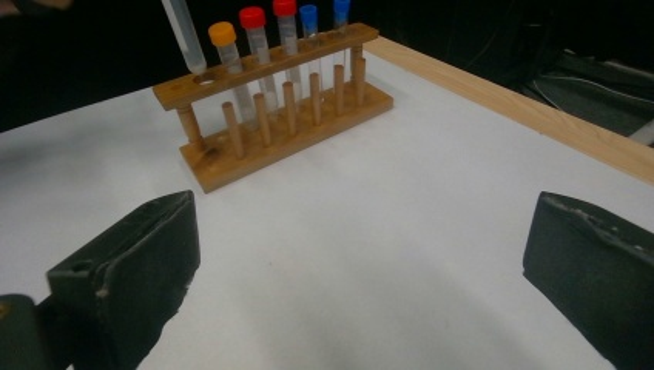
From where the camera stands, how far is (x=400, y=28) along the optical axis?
1.51 m

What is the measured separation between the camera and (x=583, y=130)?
39.6 centimetres

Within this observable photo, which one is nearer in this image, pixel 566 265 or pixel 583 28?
pixel 566 265

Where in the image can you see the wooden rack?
[286, 116]

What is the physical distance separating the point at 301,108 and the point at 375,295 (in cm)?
23.2

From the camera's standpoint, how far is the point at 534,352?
0.20 m

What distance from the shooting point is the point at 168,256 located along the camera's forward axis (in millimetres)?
74

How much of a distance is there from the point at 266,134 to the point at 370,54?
278 mm

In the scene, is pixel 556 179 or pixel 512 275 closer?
pixel 512 275

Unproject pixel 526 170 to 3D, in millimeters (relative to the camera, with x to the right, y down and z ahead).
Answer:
(194, -14, 323)

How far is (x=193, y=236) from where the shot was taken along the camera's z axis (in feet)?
0.28

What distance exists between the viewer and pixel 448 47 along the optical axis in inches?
56.94

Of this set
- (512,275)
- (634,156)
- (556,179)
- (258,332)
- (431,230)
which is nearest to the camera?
(258,332)

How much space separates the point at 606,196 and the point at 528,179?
0.06m

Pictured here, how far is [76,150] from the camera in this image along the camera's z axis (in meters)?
0.38

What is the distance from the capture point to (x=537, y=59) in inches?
56.66

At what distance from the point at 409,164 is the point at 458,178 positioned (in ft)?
0.16

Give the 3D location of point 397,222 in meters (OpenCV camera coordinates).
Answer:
(0.060, 0.032, 0.284)
